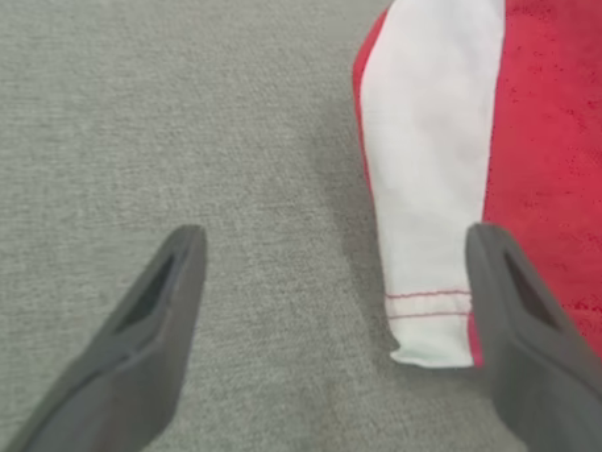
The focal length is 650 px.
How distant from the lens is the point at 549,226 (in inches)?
6.02

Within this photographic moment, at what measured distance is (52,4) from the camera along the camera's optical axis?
261mm

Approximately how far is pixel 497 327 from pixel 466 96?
9.6 centimetres

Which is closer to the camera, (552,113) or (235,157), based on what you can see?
(552,113)

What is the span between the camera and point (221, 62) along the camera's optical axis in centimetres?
24.7

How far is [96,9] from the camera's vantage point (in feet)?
0.866

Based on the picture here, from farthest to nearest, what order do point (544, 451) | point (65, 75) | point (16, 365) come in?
point (65, 75) > point (16, 365) > point (544, 451)

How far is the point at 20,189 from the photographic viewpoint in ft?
0.597

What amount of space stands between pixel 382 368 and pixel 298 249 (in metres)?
0.043

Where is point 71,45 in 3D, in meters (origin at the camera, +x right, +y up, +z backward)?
(-0.084, 0.067, -0.239)

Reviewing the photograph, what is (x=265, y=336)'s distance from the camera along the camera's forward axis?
0.537 ft

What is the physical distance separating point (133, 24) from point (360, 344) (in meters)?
0.168

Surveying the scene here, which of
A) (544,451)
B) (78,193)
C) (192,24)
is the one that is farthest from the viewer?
(192,24)

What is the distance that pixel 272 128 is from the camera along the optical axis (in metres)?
0.222

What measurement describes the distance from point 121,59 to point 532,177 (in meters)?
0.155

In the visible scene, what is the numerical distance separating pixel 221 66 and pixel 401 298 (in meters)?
0.131

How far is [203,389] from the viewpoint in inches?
5.95

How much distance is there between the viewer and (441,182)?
16.2 cm

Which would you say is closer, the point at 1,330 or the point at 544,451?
the point at 544,451

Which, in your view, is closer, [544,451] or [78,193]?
[544,451]

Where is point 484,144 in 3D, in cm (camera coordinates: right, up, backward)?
(4.7, 2.1, -16.1)

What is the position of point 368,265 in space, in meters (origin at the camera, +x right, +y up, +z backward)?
(0.020, -0.012, -0.186)

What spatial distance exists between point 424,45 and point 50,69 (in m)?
0.131
